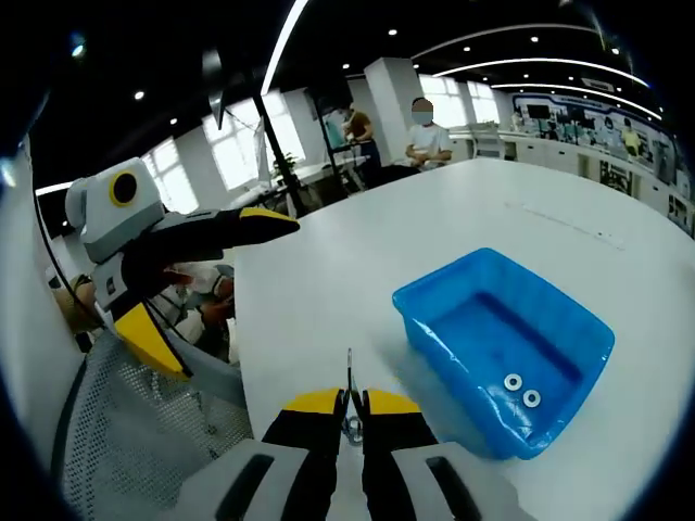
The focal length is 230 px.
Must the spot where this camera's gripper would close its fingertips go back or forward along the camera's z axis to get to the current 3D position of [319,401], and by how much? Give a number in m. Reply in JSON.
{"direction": "back", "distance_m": 0.041}

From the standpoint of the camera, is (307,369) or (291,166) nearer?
(307,369)

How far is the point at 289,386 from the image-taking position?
200 millimetres

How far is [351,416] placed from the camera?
161 millimetres

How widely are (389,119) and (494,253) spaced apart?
13.122 ft

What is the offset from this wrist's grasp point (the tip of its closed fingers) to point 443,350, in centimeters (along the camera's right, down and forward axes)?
(5.5, -1.4, 0.9)

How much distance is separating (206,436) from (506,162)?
3.901ft

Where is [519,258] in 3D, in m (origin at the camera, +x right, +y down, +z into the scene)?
(0.232, -0.024, 0.254)

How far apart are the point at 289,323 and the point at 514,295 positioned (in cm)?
25.9

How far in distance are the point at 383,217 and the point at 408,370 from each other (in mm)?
369

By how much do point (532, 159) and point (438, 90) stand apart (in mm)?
3528

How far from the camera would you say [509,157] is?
1.993m

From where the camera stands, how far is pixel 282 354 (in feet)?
0.784

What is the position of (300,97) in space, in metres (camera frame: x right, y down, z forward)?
(-0.951, -3.365, 3.267)

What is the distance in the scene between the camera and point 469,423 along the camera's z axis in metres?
0.126

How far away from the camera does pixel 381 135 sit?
3.955 meters

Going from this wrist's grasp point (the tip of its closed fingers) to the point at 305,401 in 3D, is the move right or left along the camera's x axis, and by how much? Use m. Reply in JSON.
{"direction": "left", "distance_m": 0.023}

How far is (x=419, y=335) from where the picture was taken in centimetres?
16.9

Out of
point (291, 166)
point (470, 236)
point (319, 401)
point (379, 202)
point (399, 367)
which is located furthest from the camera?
point (291, 166)

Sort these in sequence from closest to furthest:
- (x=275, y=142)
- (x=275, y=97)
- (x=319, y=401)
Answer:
(x=319, y=401)
(x=275, y=142)
(x=275, y=97)

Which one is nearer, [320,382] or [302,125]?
[320,382]

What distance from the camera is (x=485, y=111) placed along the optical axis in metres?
4.101

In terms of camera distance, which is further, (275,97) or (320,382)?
(275,97)

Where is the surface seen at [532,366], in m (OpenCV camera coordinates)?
(0.154, 0.076, 0.138)

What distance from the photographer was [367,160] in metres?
2.069

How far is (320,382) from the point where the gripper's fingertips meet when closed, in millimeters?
86

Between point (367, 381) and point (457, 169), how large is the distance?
831mm
